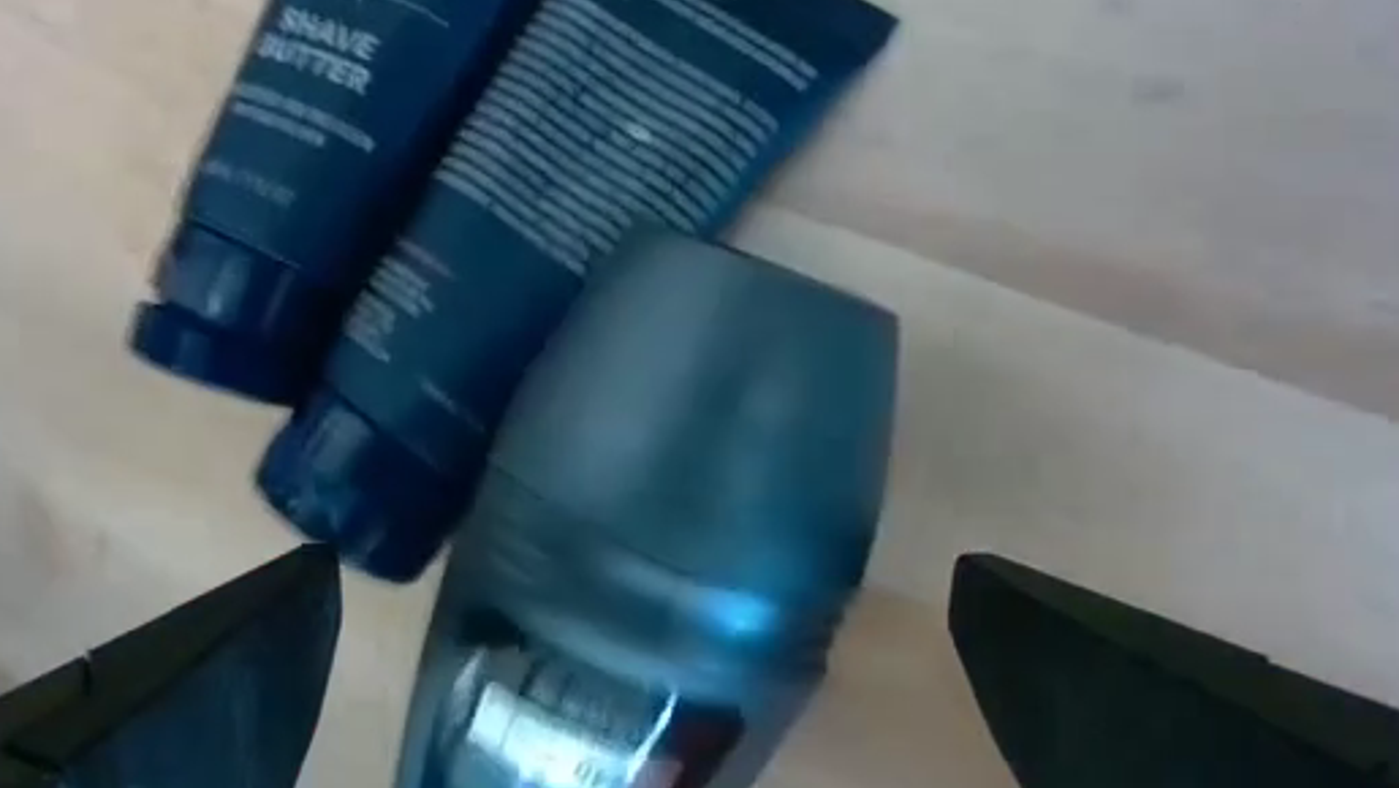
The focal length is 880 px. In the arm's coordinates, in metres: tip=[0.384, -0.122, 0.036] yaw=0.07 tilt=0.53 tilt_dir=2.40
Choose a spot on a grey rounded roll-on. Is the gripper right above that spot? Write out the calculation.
Grey rounded roll-on: pixel (685, 452)
Where the gripper would land: (651, 586)
Offset right in the image ≈ 0.008 m
Offset up in the image ≈ 0.016 m
Image right, in the arm's axes = (cos(yaw), sin(yaw)) = (cos(0.07), sin(0.07)) = (0.998, 0.070)
Image up, in the arm's axes = (-sin(yaw), cos(yaw)) = (-0.070, 0.998)
Move = offset right × image right + offset up × image up = 0.008 × (0.998, 0.070) + 0.016 × (-0.070, 0.998) = (0.007, 0.017) m
New position = tip + move = (0.384, -0.122) + (0.007, 0.017) = (0.391, -0.105) m
Length of the move = √(0.007² + 0.017²) = 0.018 m
Lined up (within 0.02 m)? 0.018 < 0.02, so yes
